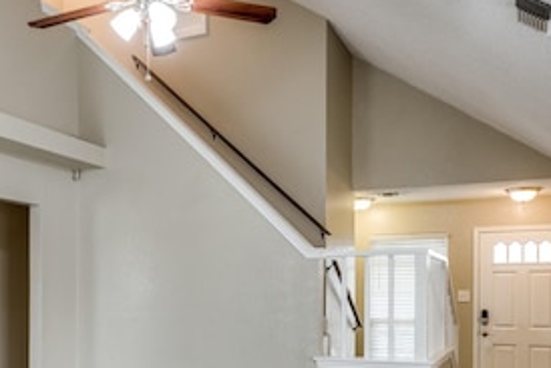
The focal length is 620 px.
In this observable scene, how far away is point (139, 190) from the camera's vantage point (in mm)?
5240

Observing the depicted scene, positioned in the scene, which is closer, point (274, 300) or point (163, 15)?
point (163, 15)

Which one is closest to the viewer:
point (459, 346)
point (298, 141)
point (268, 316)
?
point (268, 316)

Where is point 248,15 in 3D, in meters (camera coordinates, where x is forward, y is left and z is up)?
(3.55, 0.16, 0.91)

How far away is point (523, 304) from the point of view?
6765mm

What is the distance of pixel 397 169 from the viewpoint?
643cm

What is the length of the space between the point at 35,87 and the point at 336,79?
9.14 feet

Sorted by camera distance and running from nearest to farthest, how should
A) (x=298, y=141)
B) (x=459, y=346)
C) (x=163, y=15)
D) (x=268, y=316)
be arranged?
(x=163, y=15) < (x=268, y=316) < (x=298, y=141) < (x=459, y=346)

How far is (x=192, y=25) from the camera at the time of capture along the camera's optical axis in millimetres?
6495

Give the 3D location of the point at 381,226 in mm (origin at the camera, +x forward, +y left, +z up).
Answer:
(7453, -1255, -532)

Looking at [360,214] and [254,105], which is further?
[360,214]

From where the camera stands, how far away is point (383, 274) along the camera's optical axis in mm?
6772

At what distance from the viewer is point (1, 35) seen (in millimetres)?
4745

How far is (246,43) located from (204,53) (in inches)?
18.6

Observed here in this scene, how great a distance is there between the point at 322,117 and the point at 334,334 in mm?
2044

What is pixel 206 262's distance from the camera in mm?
4951

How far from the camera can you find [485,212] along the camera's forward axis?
23.1 ft

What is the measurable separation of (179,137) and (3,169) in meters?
1.40

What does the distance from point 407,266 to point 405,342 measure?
3.48 ft

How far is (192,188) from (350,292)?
5.75 feet

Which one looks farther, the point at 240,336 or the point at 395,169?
the point at 395,169

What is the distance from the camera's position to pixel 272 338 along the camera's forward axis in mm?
4698

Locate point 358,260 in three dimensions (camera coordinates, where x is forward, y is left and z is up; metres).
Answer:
(6.80, -0.91, -0.86)
